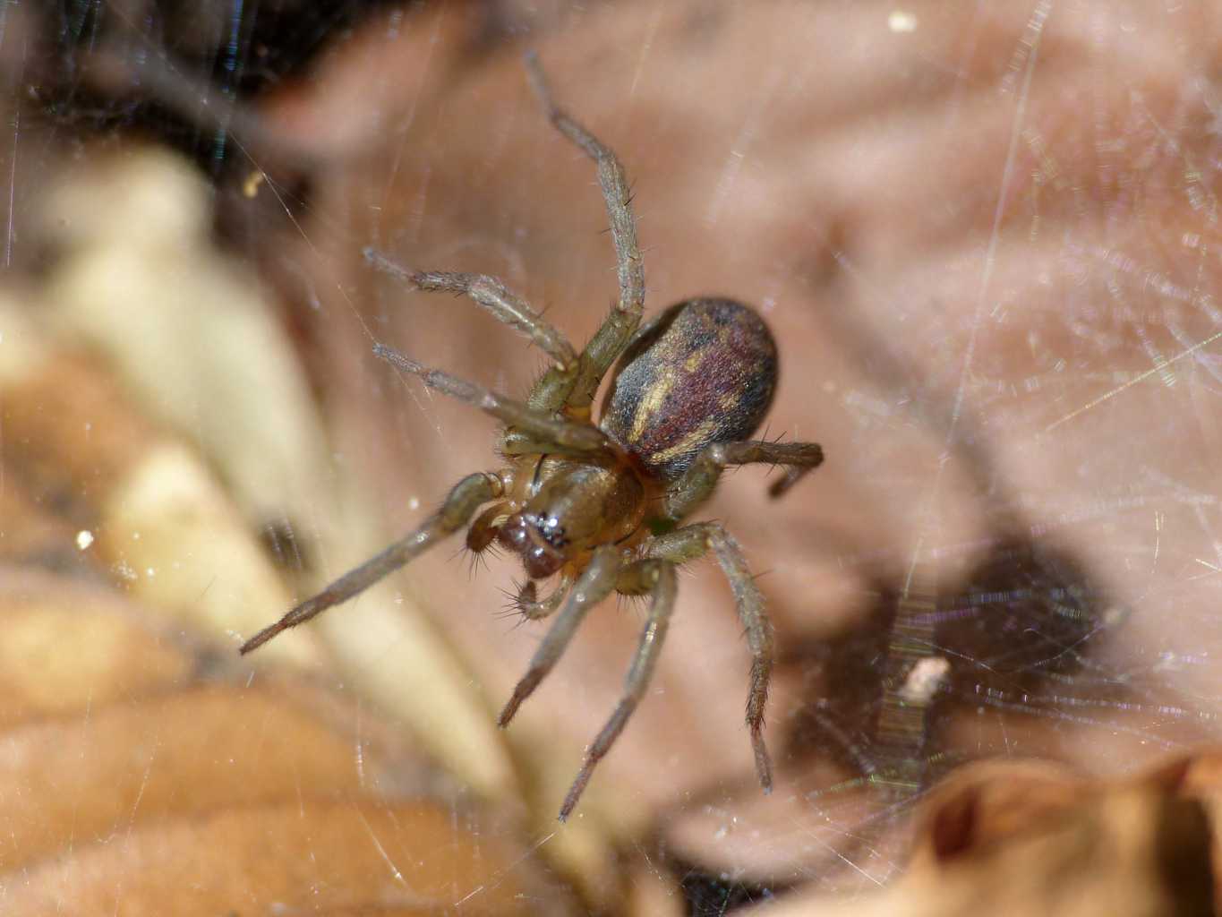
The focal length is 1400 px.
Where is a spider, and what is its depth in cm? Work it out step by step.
Pixel: (608, 464)
Endpoints: (534, 60), (565, 818)
Size in pixels = √((565 − 534)² + (818 − 60)²) = 759 px
Real size ≈ 1.9 cm
Depth = focal length × real size ÷ size in pixels = 1400 × 1.9 ÷ 759 = 3.5 cm
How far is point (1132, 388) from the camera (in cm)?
3.7
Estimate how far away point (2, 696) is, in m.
0.03
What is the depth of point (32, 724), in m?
0.03
